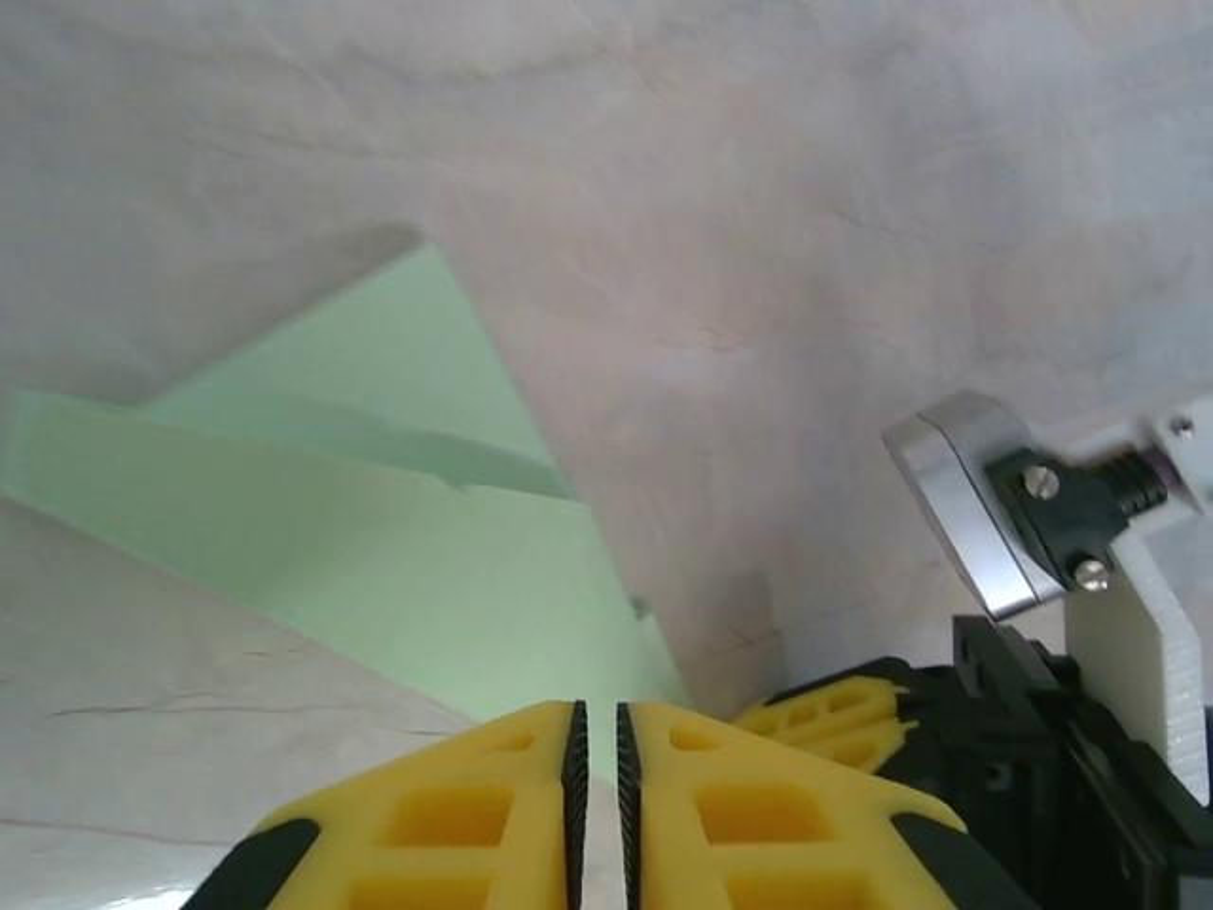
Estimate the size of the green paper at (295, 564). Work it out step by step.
True size ≈ 12.7 cm
Endpoints: (54, 515), (660, 638)
Size in pixels = √((660 − 54)² + (638 − 515)²) = 618 px
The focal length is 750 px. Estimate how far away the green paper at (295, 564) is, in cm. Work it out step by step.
Depth = focal length × true size / size in pixels = 750 × 12.7 / 618 = 15.4 cm
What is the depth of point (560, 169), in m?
0.164
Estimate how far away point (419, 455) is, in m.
0.147
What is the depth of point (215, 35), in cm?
12.4
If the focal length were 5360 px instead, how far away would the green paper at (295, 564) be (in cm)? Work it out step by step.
Depth = focal length × true size / size in pixels = 5360 × 12.7 / 618 = 110.1 cm
